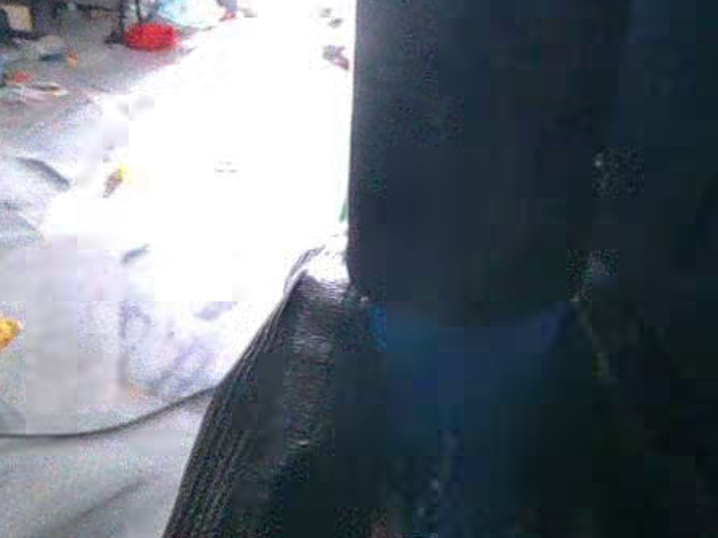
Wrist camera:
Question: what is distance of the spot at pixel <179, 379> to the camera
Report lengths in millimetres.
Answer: Roughly 1041 mm.

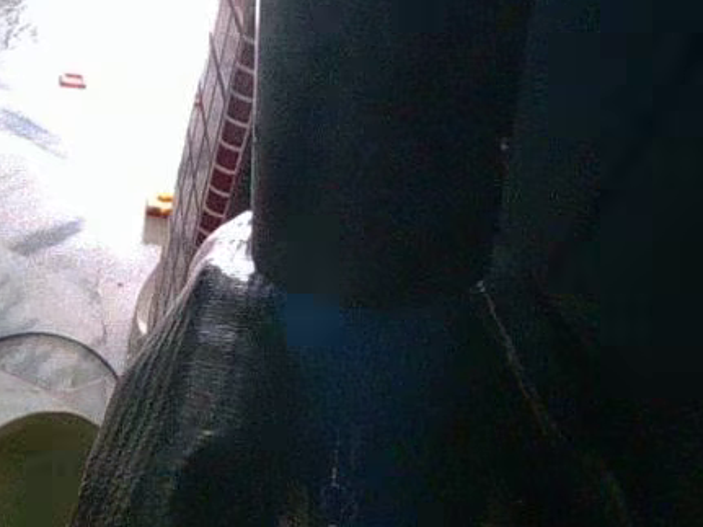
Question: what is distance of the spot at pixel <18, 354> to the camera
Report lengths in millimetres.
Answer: Roughly 846 mm.

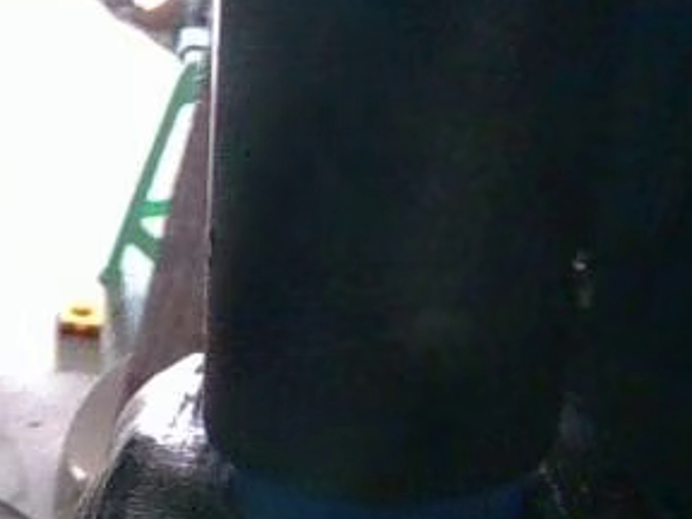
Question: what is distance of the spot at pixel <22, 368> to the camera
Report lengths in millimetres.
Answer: Roughly 1145 mm.

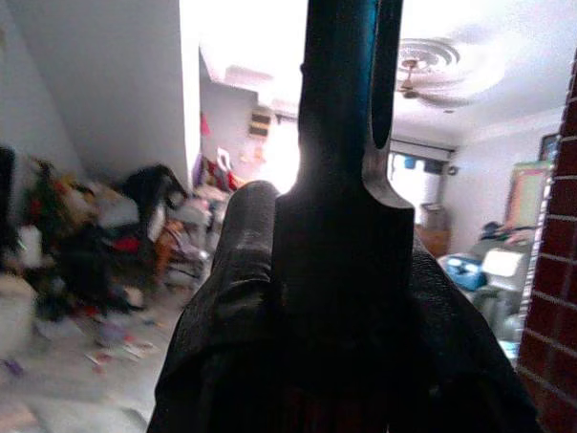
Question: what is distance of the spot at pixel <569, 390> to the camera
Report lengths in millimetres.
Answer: Roughly 373 mm.

